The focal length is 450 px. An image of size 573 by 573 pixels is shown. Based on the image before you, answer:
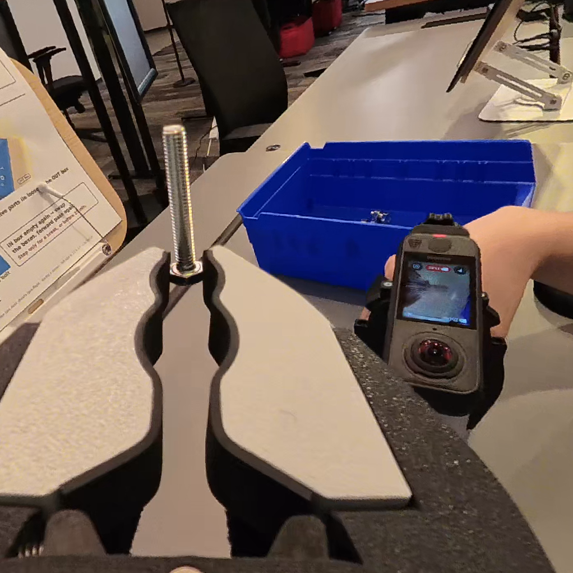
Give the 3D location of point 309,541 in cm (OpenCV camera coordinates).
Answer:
(0.1, 3.3, 6.0)

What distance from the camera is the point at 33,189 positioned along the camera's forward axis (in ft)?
1.332

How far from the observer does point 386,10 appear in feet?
6.316

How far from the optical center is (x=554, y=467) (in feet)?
1.284

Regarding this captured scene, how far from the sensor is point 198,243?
0.711 m

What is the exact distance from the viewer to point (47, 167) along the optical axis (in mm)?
424

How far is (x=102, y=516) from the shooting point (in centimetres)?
6.6

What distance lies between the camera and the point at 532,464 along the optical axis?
39.4cm

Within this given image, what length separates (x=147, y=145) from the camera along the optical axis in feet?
3.667

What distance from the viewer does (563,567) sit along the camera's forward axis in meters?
0.338
